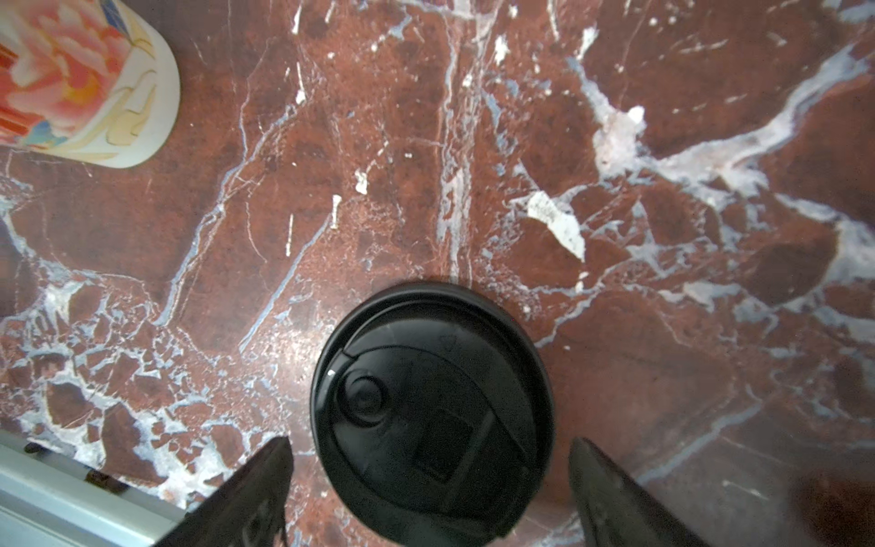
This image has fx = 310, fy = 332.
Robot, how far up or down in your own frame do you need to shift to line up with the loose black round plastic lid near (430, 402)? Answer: Up 0.8 cm.
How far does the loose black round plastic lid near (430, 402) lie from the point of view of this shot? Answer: Approximately 10.1 cm.
